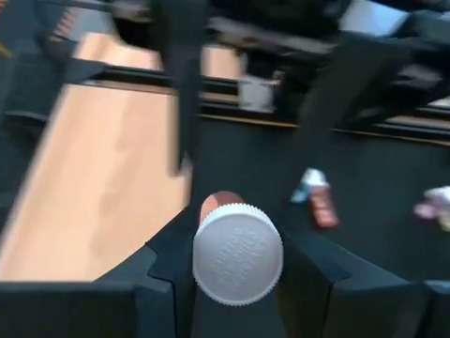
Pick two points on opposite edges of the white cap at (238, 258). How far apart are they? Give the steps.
Physical size ≈ 2.7 cm
Edge pixels: (238, 204), (238, 305)
Size in pixels = 305 - 204 = 101 px
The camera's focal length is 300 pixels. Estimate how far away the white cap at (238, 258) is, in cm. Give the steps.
Depth = focal length * physical size / size in pixels = 300 * 2.7 / 101 = 8.0 cm
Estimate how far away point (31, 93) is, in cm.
85.1
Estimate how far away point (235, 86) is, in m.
0.541
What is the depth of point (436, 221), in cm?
46.1
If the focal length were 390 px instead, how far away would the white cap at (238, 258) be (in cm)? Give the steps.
Depth = focal length * physical size / size in pixels = 390 * 2.7 / 101 = 10.4 cm
